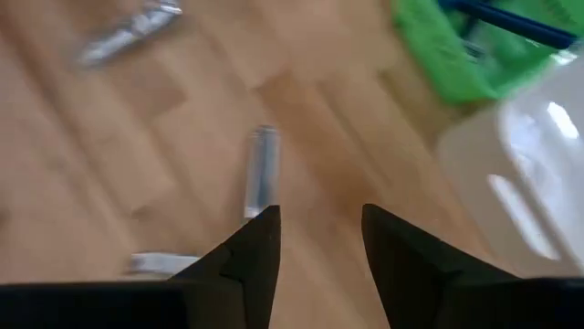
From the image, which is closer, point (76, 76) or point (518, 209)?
point (518, 209)

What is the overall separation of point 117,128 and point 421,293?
22.5 cm

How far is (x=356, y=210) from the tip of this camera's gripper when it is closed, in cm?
12.4

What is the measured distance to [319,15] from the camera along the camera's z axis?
24.5 centimetres

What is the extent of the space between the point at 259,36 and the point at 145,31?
8.4 centimetres

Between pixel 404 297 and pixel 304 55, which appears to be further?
pixel 304 55

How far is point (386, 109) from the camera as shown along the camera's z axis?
0.24 m

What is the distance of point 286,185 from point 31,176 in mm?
179

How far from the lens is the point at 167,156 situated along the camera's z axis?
217mm

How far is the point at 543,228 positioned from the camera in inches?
6.55

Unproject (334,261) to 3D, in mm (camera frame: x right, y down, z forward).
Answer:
(28, 72, 221)

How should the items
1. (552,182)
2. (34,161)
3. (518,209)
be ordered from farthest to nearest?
(552,182) > (34,161) > (518,209)

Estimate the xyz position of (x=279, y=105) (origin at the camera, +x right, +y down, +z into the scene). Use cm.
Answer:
(-1.4, -4.6, 23.1)

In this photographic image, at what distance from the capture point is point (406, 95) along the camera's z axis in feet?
0.80

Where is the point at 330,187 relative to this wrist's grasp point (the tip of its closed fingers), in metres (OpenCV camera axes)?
(0.015, -0.001, 0.118)

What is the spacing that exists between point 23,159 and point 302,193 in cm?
19.8

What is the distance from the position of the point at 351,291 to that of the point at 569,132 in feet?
0.76

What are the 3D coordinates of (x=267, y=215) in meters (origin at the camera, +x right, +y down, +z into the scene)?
(-0.009, 0.016, 0.095)

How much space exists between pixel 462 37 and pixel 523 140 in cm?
10.0

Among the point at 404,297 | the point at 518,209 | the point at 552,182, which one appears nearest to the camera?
the point at 404,297

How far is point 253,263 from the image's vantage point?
0.212 ft

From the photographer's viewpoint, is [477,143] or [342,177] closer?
[477,143]

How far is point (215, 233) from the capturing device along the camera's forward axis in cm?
21.4

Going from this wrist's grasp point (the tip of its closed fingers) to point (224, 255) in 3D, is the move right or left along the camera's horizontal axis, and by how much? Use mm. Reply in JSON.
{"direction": "left", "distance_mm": 27}

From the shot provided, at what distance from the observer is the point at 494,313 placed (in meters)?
0.05

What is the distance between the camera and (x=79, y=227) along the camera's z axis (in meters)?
0.20

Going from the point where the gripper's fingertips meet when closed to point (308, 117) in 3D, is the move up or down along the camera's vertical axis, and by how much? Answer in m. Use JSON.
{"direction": "up", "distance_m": 0.055}
